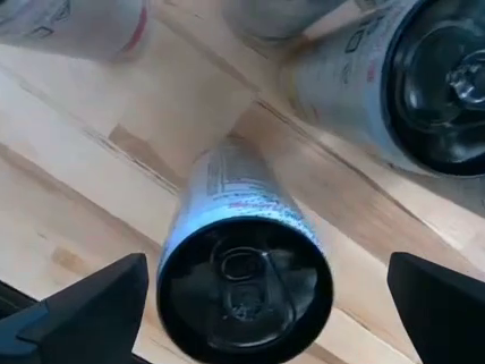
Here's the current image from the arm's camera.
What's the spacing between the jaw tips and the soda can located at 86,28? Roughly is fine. About 11 cm.
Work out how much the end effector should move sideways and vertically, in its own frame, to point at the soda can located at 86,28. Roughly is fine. 7 cm left / 7 cm up.
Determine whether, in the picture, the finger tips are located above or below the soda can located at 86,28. Below.
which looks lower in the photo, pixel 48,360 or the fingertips Pixel 48,360.
